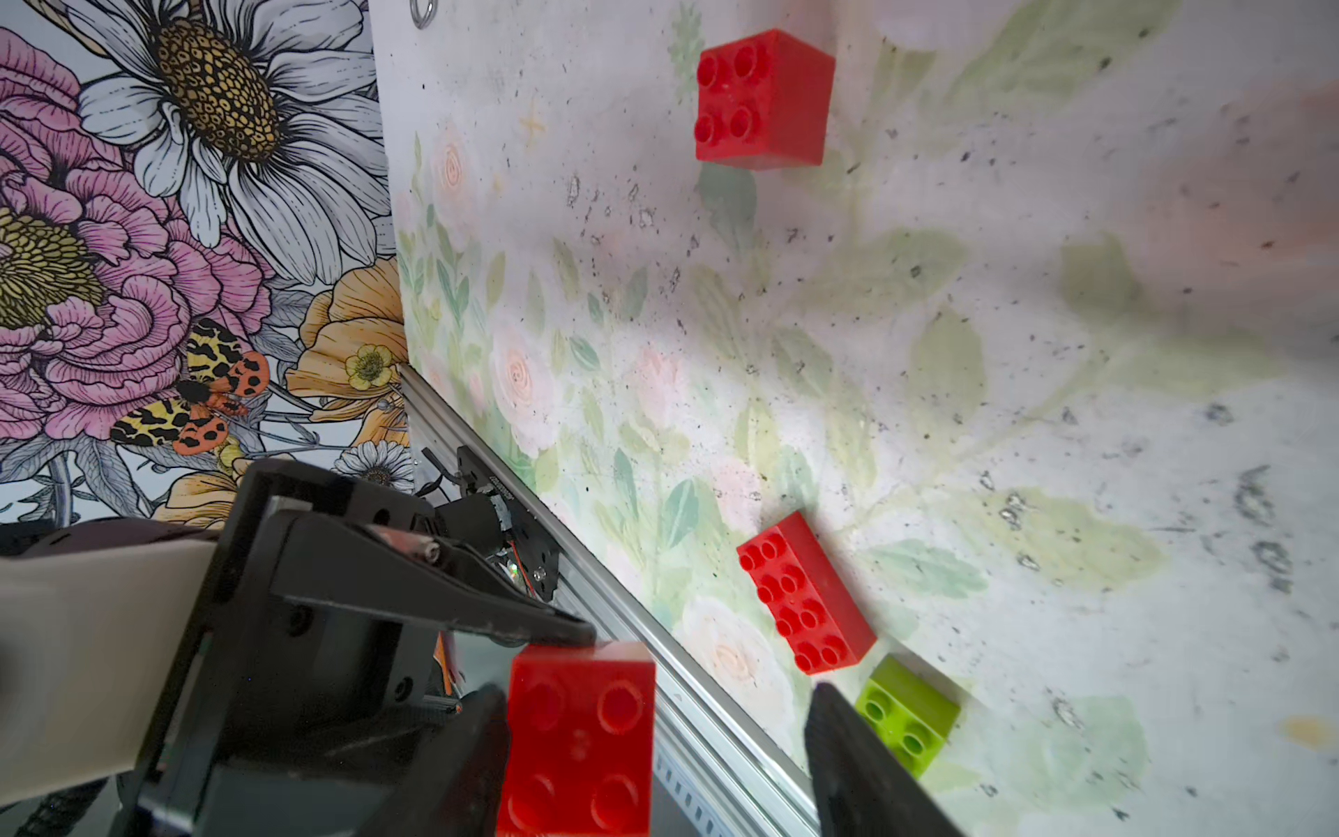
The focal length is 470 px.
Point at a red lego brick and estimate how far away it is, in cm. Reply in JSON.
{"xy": [764, 79], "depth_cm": 15.4}
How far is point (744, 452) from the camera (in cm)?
24.4
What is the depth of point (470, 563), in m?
0.16
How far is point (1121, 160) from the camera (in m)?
0.13
